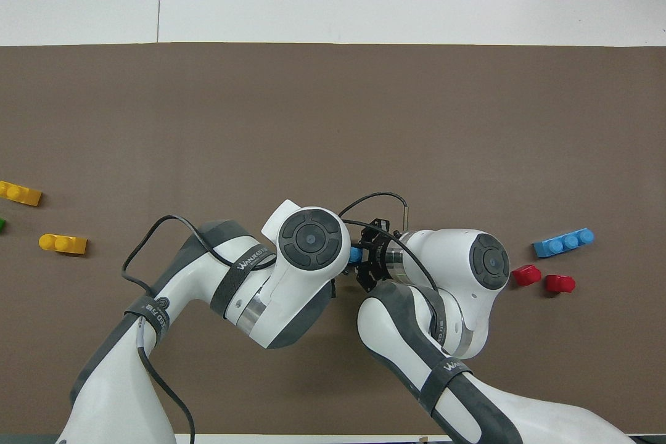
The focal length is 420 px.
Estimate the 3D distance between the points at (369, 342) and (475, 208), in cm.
45.4
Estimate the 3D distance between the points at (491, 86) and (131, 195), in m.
0.776
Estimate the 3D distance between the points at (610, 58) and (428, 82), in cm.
39.0
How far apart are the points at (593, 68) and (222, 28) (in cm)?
79.4
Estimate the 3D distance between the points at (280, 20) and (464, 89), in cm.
42.0
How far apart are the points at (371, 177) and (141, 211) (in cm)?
47.1
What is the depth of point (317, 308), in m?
0.489
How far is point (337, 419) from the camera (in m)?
0.814
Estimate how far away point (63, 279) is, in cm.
84.5
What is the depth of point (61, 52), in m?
0.904
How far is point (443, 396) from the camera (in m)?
0.429
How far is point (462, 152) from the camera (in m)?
0.877
